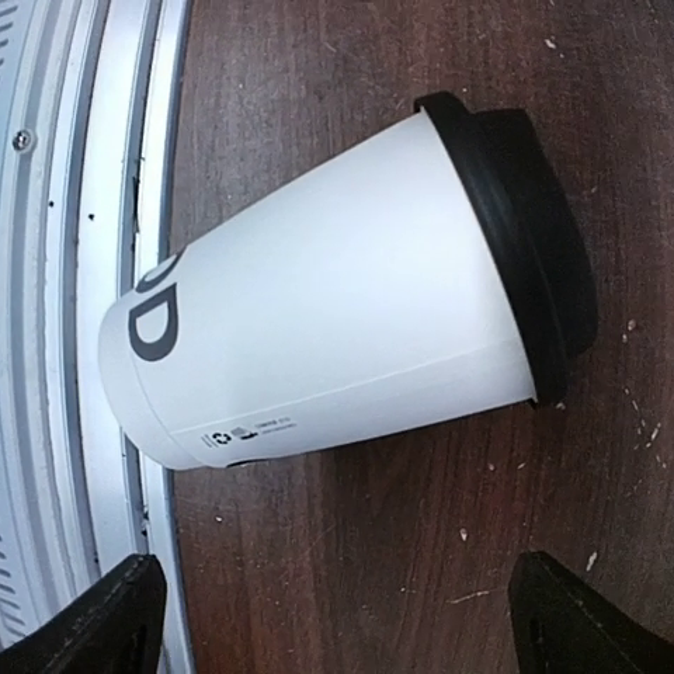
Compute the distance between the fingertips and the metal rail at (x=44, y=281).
~6.7 inches
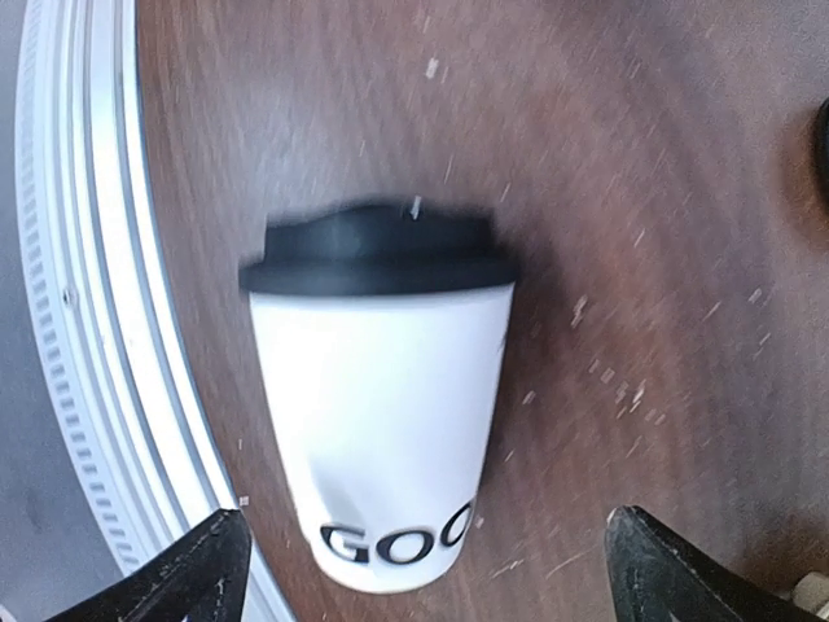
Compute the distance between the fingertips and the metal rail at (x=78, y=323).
~9.4 inches
